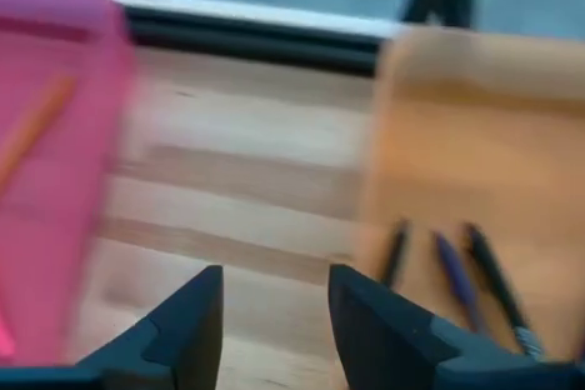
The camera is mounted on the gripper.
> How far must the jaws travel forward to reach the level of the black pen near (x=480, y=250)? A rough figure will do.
Still 12 centimeters.
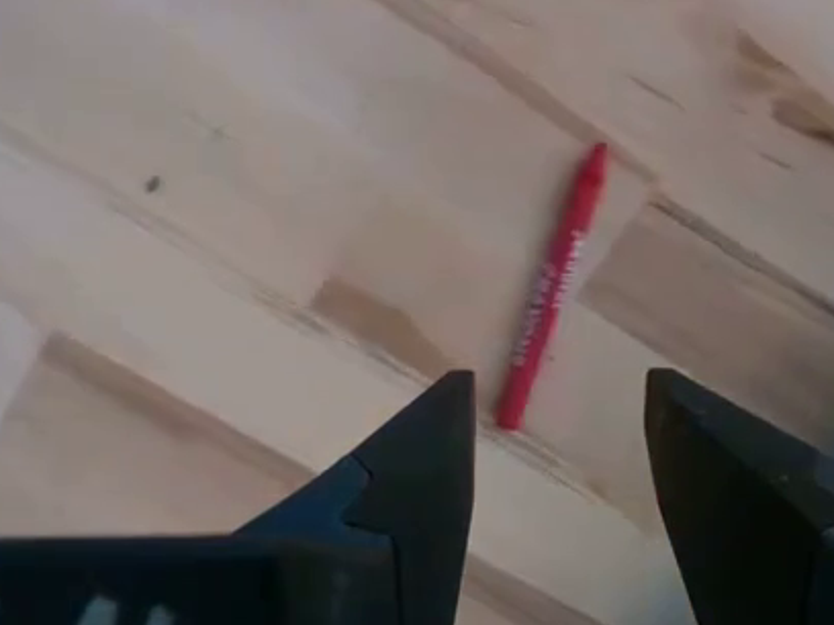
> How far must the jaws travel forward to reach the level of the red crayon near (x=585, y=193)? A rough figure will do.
Still 9 centimeters.
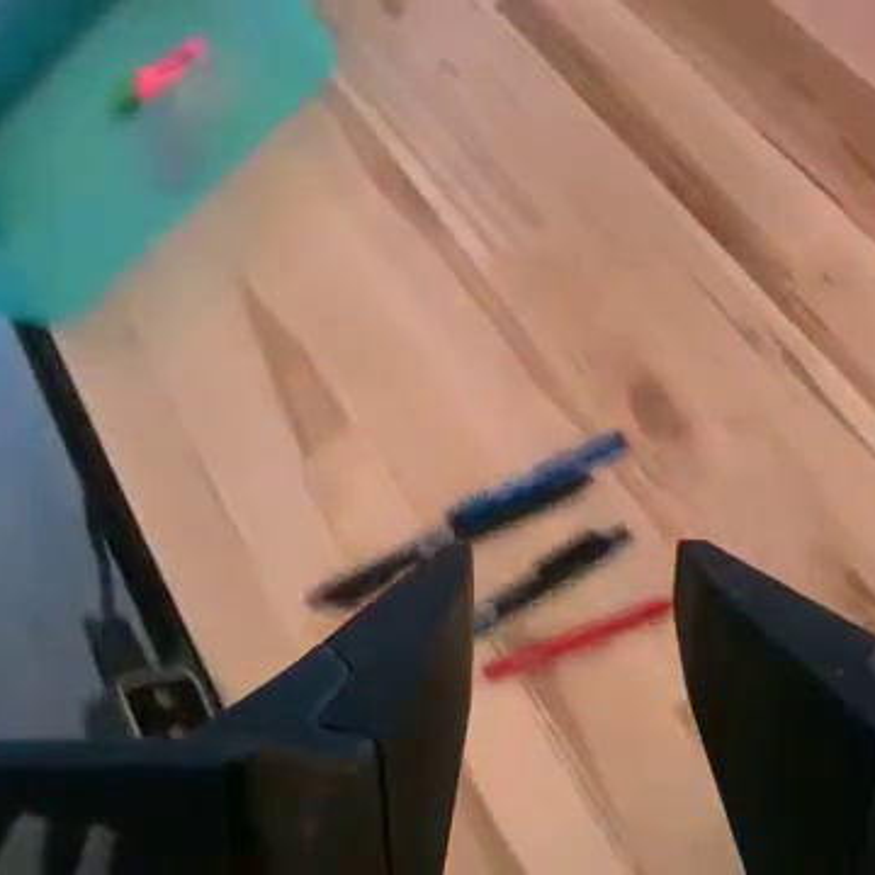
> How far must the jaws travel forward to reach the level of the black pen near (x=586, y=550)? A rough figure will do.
Still 20 centimeters.
